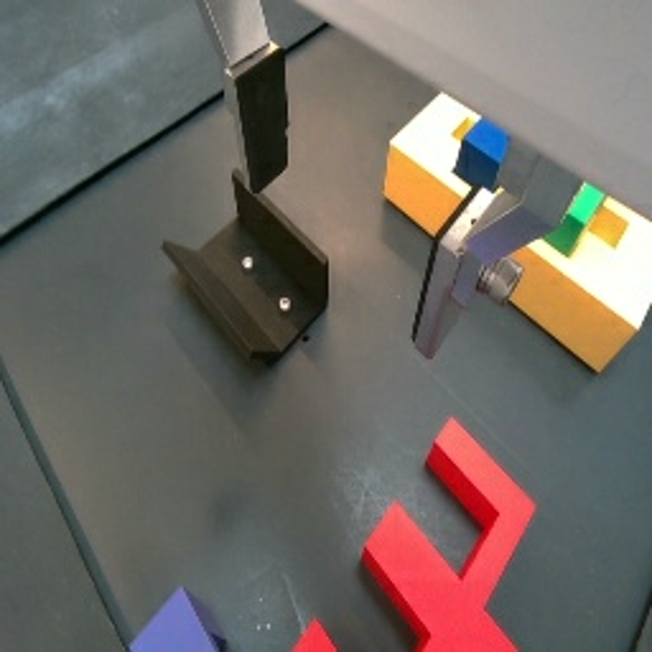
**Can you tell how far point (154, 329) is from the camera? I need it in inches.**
13.8 inches

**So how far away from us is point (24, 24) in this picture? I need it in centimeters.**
39.7 centimeters

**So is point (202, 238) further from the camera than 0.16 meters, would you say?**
Yes

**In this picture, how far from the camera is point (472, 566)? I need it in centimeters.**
24.2 centimeters

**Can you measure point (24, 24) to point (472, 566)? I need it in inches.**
21.2 inches

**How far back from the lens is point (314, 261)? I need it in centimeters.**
32.7 centimeters

